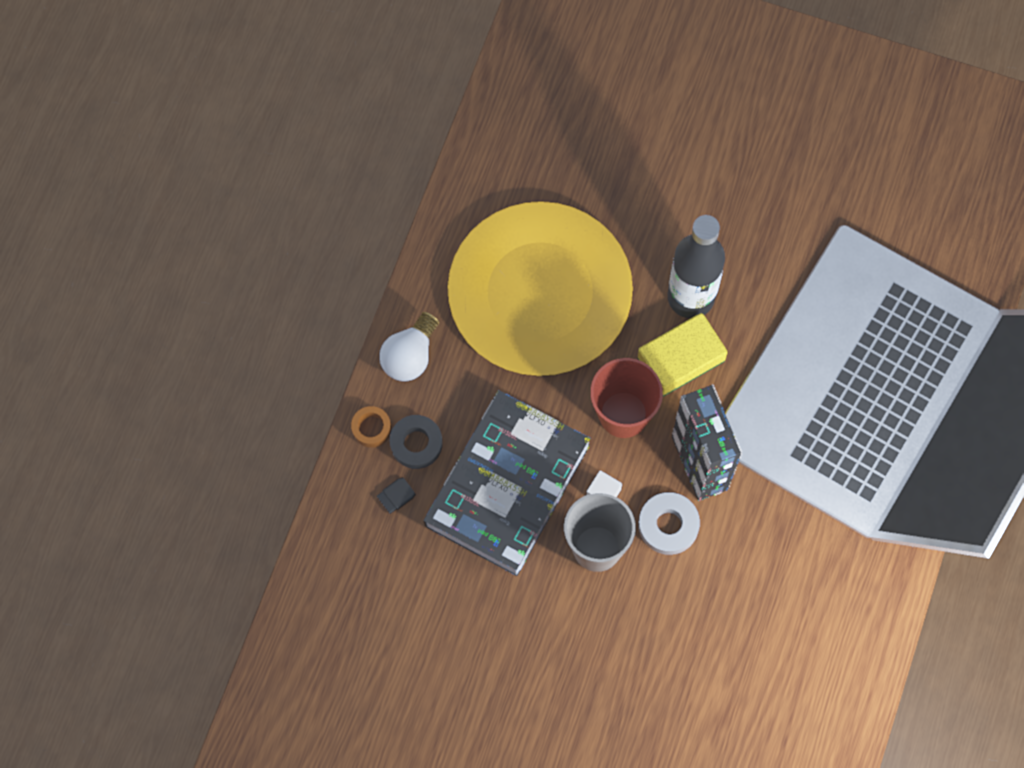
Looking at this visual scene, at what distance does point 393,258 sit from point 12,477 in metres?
0.693

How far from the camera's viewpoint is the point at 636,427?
89.81 inches

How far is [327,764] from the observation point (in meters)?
2.248

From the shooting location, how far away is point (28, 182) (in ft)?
10.360

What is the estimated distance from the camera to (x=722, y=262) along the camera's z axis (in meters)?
2.271

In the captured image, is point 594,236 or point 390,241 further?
point 390,241

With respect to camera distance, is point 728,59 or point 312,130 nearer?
point 728,59

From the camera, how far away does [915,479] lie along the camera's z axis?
230.4 cm

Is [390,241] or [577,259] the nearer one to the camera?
[577,259]

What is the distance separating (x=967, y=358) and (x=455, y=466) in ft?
2.116

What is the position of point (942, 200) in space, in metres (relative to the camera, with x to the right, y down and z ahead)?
(0.547, -0.233, 2.445)

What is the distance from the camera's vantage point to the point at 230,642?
2.928 metres

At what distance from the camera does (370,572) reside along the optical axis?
231.4 centimetres

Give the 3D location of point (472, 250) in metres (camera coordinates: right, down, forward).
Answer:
(-0.050, -0.168, 2.418)

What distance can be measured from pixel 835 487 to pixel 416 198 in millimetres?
1070

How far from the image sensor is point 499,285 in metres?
2.416

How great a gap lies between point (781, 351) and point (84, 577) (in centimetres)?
120.0
